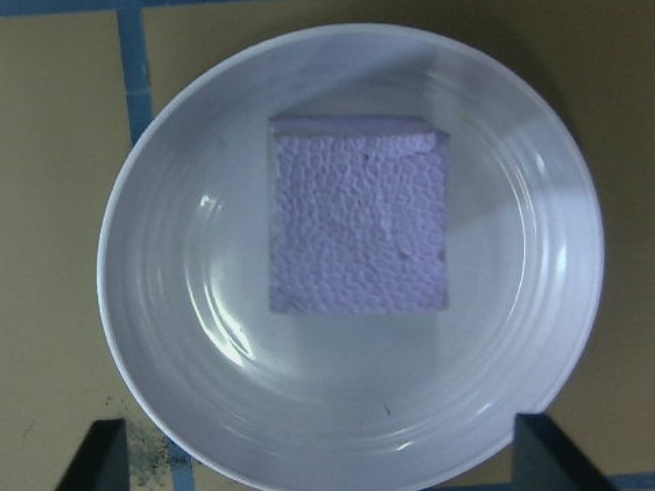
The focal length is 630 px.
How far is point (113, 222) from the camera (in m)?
0.24
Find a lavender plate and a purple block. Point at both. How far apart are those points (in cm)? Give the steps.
Lavender plate: pixel (168, 328), depth: about 26.7 cm
Purple block: pixel (360, 217), depth: about 20.0 cm
Gap across the image: about 8.7 cm
Depth gap = 26.7 - 20.0 = 6.7 cm
Total distance = sqrt(gap across the image^2 + depth gap^2) = sqrt(8.7^2 + 6.7^2) = 11.0 cm
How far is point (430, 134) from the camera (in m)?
0.20
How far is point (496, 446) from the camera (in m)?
0.27
